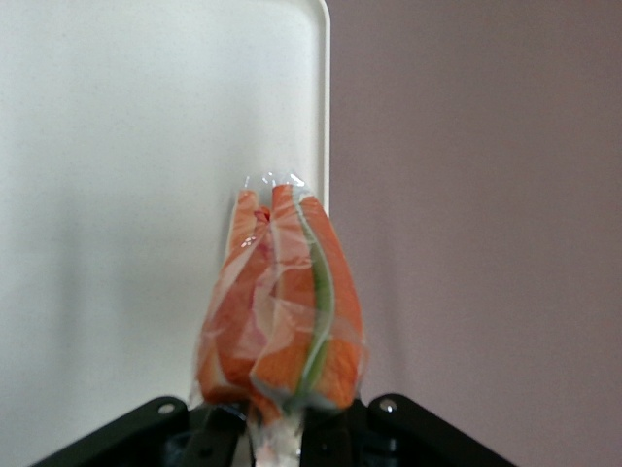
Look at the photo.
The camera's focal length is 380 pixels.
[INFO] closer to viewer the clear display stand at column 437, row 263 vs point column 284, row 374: Not in view
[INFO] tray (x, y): column 145, row 146
